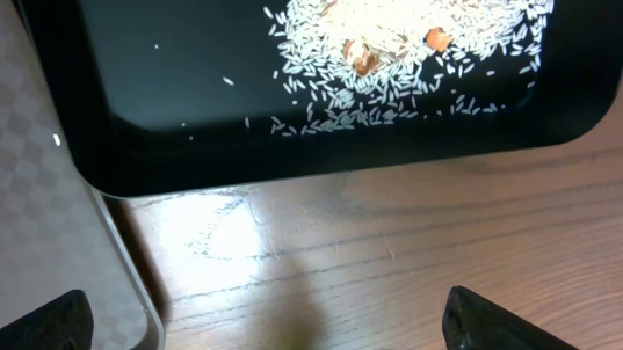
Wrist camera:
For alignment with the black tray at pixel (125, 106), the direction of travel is left.
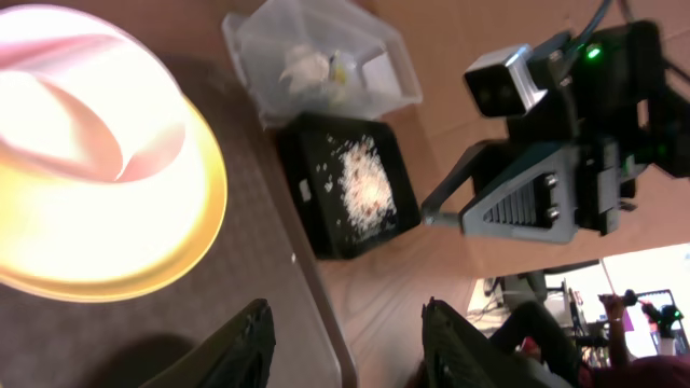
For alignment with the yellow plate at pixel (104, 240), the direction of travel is left.
